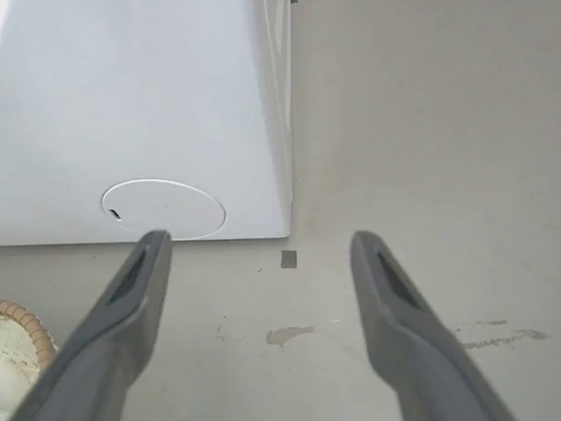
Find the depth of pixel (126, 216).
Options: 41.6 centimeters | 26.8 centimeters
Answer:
41.6 centimeters
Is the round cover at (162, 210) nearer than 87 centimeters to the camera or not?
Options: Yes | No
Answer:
Yes
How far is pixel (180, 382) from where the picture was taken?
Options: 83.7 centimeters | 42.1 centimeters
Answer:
42.1 centimeters
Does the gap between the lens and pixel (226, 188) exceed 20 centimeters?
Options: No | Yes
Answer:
Yes
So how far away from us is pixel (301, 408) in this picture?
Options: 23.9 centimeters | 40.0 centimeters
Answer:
40.0 centimeters
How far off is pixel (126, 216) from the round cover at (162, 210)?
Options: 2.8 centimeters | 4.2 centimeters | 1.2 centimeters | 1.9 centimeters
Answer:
4.2 centimeters
